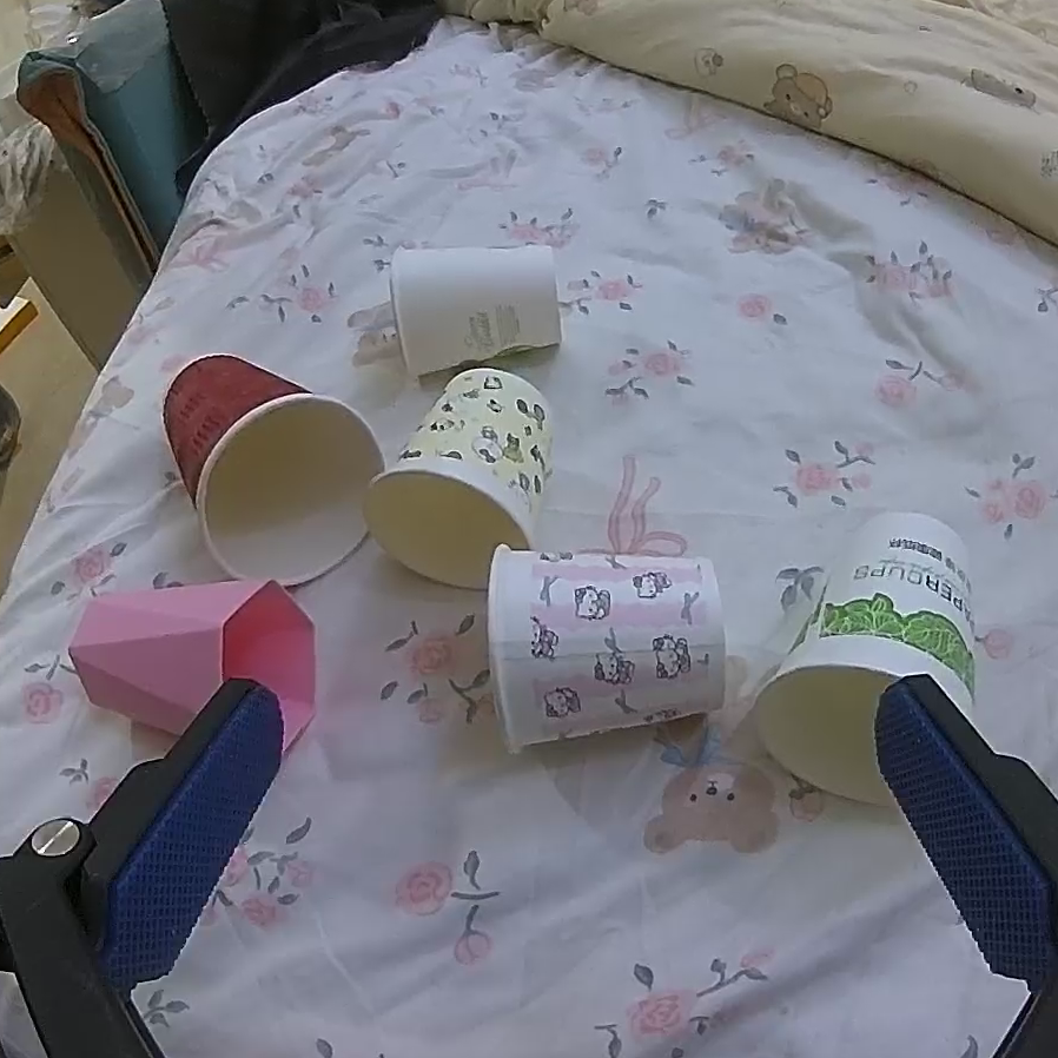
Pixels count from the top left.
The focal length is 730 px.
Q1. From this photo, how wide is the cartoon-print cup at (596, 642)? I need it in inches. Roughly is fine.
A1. 3 inches.

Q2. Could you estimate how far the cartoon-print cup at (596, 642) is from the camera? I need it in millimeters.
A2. 214 millimeters.

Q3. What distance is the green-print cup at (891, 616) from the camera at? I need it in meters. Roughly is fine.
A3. 0.20 meters.

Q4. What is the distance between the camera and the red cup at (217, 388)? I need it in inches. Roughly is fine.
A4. 12 inches.

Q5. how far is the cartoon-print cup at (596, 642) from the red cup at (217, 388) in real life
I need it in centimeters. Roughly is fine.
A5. 21 centimeters.

